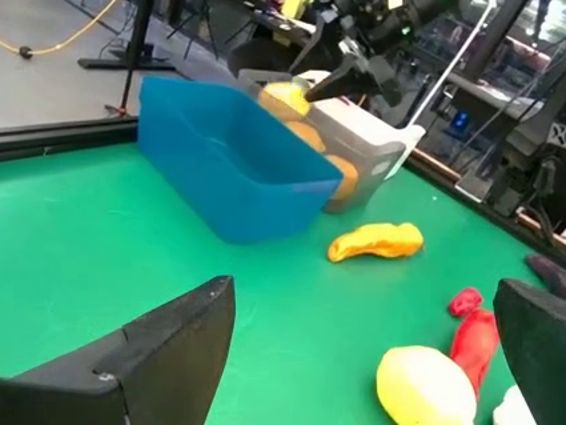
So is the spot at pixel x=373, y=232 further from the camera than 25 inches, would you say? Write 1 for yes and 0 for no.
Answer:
0
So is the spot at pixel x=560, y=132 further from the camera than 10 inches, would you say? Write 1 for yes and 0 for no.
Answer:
1
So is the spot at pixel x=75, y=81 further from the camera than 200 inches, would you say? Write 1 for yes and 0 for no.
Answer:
0
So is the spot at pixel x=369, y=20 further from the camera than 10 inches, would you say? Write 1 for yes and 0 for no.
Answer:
1
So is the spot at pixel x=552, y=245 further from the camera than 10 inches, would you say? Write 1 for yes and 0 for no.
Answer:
1
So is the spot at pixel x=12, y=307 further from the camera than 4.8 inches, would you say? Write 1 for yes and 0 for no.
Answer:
1
